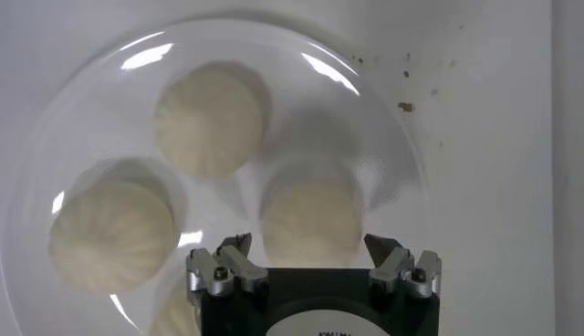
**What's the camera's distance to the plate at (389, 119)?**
250 mm

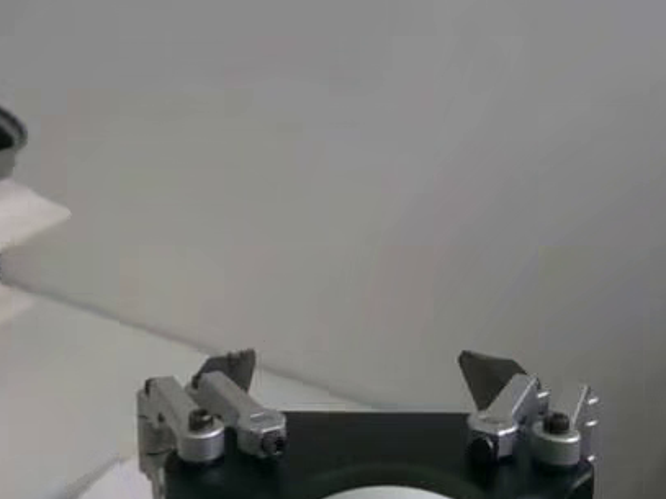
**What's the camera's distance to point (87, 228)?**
585 mm

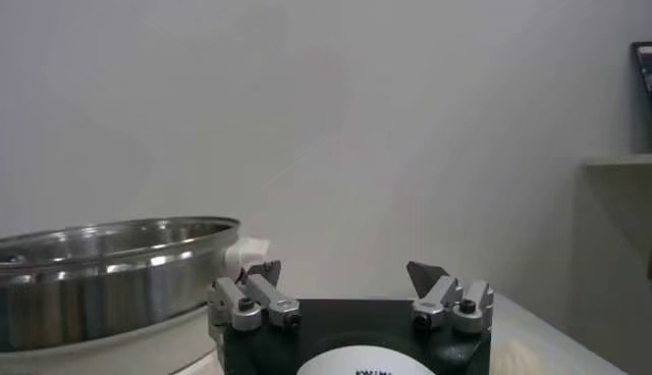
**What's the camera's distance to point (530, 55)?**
727 mm

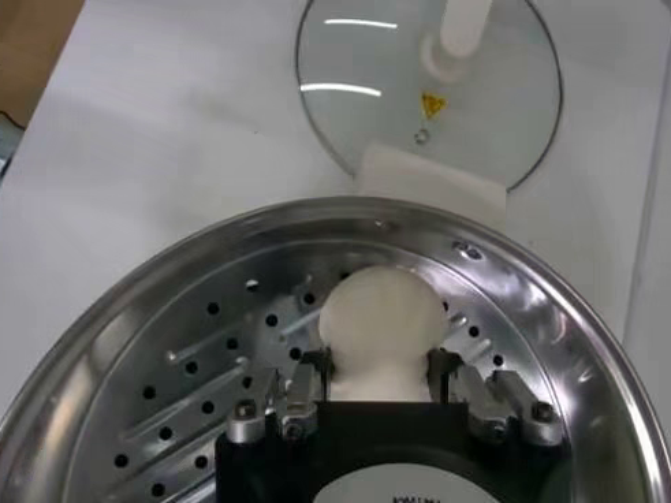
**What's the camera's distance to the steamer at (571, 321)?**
206 mm

